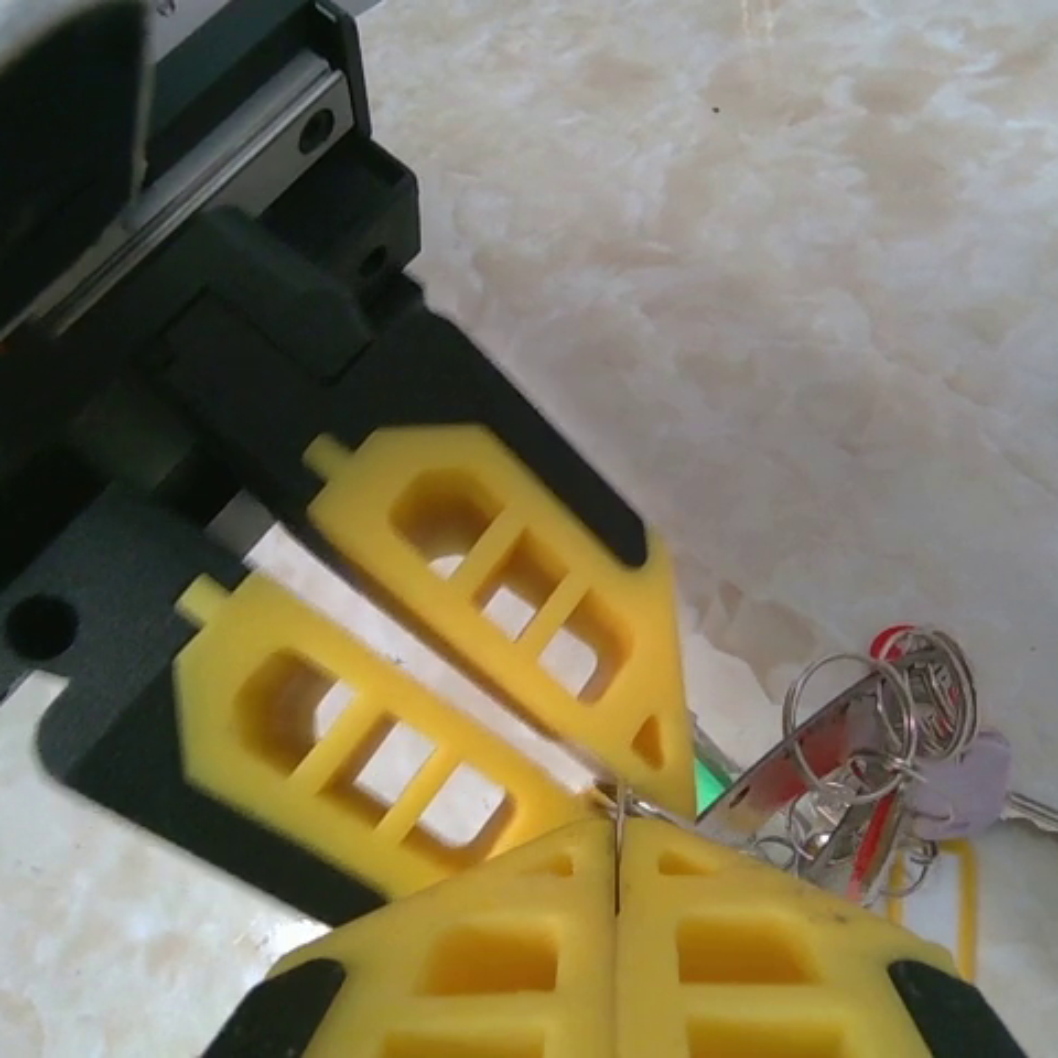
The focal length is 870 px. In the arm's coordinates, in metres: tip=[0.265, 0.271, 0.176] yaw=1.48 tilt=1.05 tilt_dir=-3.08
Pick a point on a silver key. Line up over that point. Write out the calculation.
Silver key: at (1028, 810)
Where the gripper would land: (775, 1004)
Offset right in the image ≈ 0.073 m
Offset up in the image ≈ 0.045 m
Image right, in the arm's axes = (cos(yaw), sin(yaw)) = (cos(1.48), sin(1.48)) = (0.091, 0.996)
Image up, in the arm's axes = (-sin(yaw), cos(yaw)) = (-0.996, 0.091)
Move = offset right · image right + offset up · image up = 0.073 · (0.091, 0.996) + 0.045 · (-0.996, 0.091) = (-0.038, 0.077) m
Goal = tip + move = (0.265, 0.271) + (-0.038, 0.077) = (0.227, 0.348) m
Length of the move = √((-0.038)² + 0.077²) = 0.086 m
Lined up already (within 0.02 m)? 0.086 ≥ 0.02, so no
